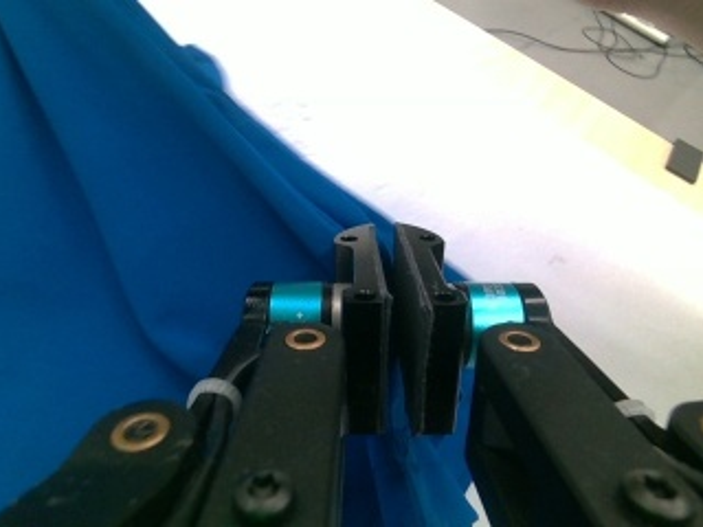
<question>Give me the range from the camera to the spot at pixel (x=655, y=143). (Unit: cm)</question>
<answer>32.0 cm</answer>
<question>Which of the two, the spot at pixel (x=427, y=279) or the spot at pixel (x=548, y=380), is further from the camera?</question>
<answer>The spot at pixel (x=427, y=279)</answer>
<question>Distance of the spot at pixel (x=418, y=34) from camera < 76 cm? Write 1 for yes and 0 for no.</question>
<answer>1</answer>
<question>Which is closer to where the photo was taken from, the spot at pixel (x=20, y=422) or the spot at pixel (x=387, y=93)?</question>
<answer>The spot at pixel (x=20, y=422)</answer>
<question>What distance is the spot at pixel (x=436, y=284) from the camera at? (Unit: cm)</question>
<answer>8.9 cm</answer>
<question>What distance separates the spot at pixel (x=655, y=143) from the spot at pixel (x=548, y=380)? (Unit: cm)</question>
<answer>32.6 cm</answer>
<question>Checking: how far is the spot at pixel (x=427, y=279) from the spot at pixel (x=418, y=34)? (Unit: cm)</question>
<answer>28.1 cm</answer>
